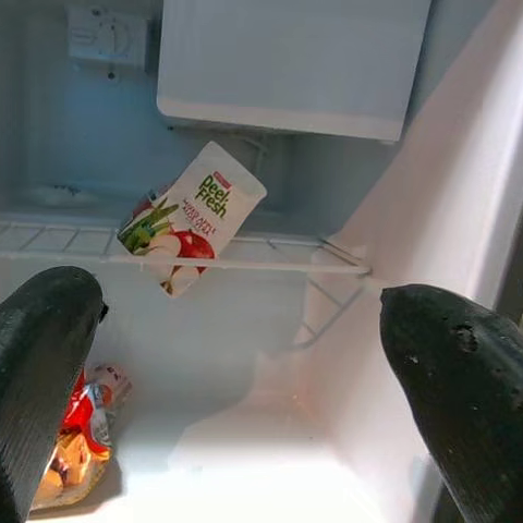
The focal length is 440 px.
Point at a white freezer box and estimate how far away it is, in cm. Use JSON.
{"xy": [291, 60], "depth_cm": 29.2}
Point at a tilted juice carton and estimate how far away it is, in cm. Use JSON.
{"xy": [194, 216], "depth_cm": 34.9}
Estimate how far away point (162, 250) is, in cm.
34.0
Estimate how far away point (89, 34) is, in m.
0.432
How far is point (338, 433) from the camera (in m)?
0.399
